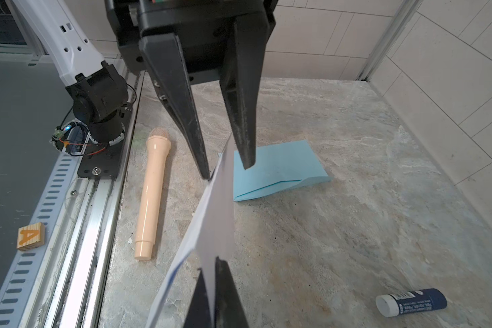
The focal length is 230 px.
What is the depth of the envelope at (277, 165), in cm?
52.4
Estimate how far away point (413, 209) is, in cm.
45.7
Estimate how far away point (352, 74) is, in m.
0.80
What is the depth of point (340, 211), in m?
0.44
